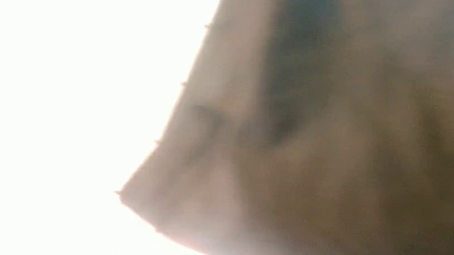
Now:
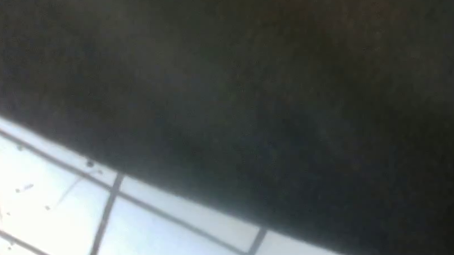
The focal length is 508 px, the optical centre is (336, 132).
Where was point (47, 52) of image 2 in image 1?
out of view
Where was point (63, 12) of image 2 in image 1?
out of view
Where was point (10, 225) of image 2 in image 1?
out of view
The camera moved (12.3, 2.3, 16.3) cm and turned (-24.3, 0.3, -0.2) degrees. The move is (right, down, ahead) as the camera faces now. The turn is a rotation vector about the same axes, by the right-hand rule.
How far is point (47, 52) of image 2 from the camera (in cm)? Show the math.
Same point in image 1: out of view, so can't triangulate
Depth ≈ 12.9 cm
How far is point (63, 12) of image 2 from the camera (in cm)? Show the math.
Same point in image 1: out of view, so can't triangulate
Depth ≈ 12.4 cm
